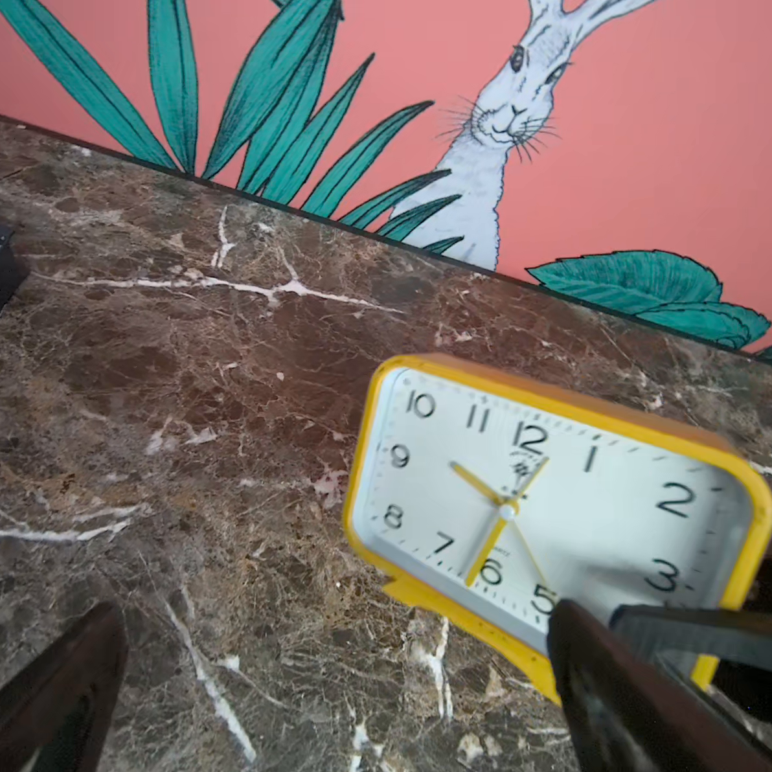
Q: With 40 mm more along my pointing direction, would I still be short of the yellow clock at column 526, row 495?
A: yes
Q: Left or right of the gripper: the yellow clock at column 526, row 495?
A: right
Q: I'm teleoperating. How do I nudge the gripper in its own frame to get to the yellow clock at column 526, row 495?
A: 79 mm to the right, 33 mm down, 76 mm forward
